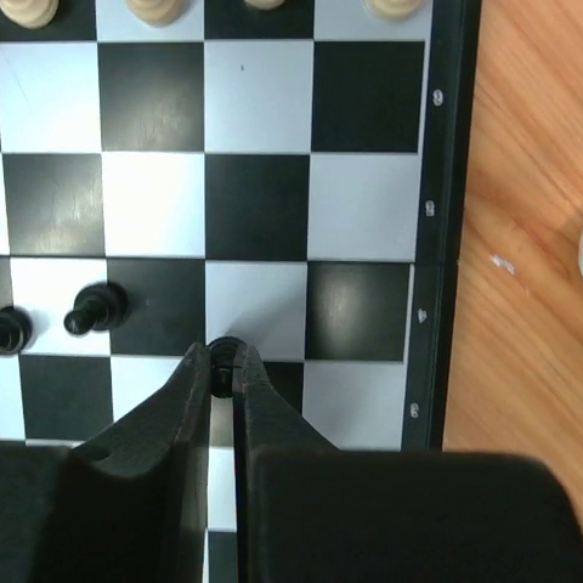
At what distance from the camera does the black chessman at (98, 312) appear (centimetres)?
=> 15.7
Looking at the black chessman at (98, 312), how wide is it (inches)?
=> 0.7
